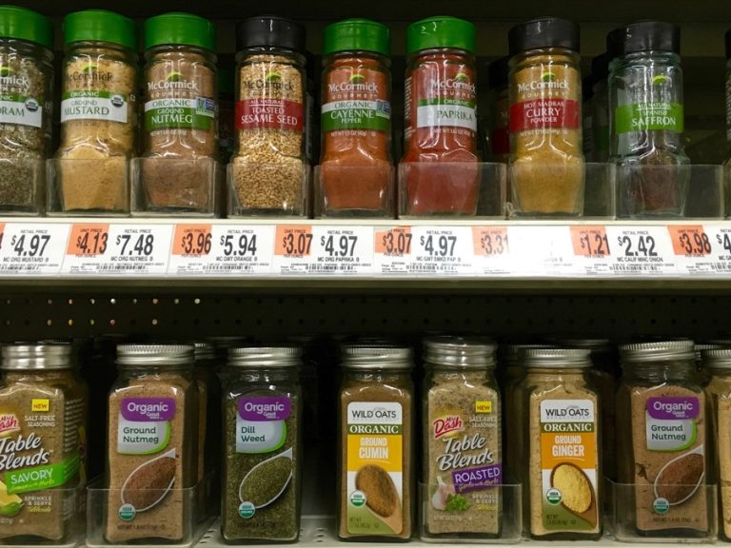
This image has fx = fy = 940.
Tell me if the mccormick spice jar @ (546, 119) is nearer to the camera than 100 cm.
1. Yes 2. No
1
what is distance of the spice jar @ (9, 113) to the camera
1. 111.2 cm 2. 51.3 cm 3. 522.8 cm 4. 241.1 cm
2
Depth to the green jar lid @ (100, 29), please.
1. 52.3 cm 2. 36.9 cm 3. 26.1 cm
1
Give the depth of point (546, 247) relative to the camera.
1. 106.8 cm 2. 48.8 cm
2
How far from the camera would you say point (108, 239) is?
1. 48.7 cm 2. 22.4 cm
1
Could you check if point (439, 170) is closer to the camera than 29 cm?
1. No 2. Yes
1
